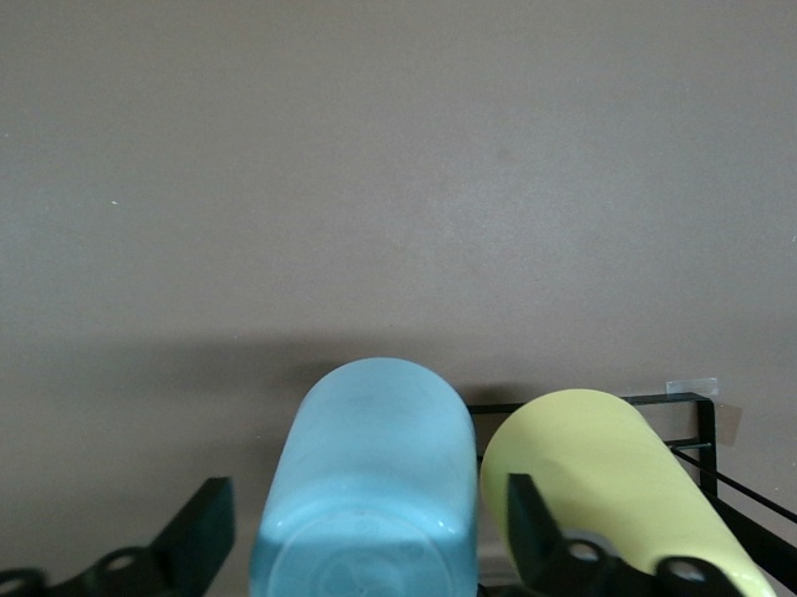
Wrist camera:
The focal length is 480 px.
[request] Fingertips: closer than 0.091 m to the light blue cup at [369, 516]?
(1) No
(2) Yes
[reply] 2
